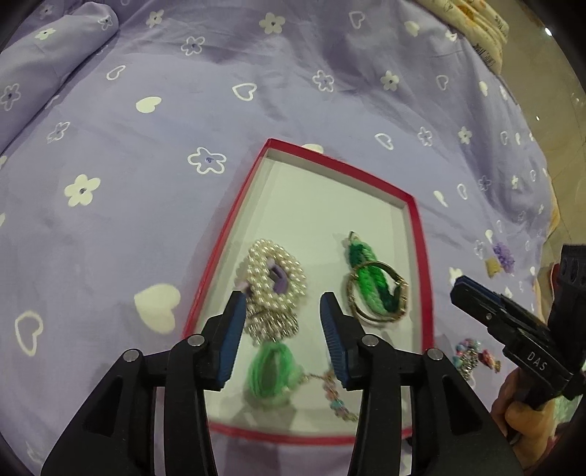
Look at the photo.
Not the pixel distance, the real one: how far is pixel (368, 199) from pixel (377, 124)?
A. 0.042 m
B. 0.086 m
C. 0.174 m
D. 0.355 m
C
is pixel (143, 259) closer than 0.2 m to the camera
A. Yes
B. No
A
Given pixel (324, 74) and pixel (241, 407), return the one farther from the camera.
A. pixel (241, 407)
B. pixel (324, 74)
B
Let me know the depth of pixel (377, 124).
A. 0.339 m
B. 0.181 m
A
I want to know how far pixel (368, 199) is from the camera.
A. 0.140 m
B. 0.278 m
B
